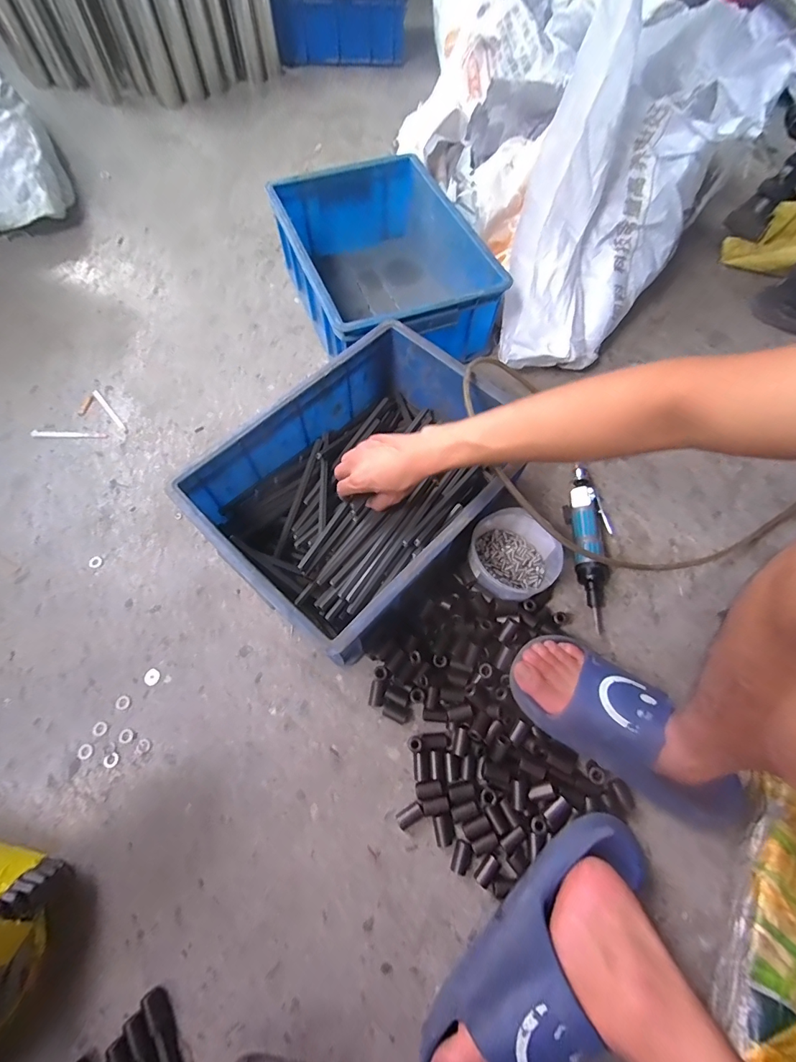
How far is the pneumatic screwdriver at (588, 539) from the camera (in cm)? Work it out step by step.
Opposite edges: (575, 468), (603, 630)
True size across the view ≈ 24.3 cm
Size in the image = √((603 - 575)² + (630 - 468)²) = 164 px
Focal length ≈ 420 px
Depth = focal length × true size / size in the image = 420 × 24.3 / 164 = 62.2 cm
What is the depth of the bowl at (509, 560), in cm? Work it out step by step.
Opposite edges: (467, 554), (564, 554)
True size across the view ≈ 13.3 cm
Size in the image = 564 - 467 = 97 px
Depth = focal length × true size / size in the image = 420 × 13.3 / 97 = 57.6 cm
